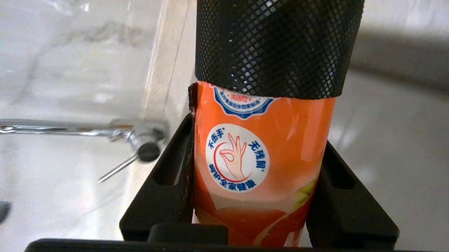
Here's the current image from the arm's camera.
between point <177, 193> and point <158, 20> which is further from camera
Of the pair point <177, 193> and point <158, 20>, the one farther out is point <158, 20>.
Please tell me the depth of the orange detergent bottle located at <261, 165> as seen from the camera.
Relative to the camera, the orange detergent bottle located at <261, 165> sits at a depth of 0.08 m.
How far off is point <189, 232> from whoever took this picture?
Point <189, 232> lies at roughly 0.06 m from the camera.
how far is the orange detergent bottle located at <261, 165> from point <140, 82> in real life
Measured in 3D, the distance from point <140, 82> to the orange detergent bottle located at <261, 165> is 0.45 m.
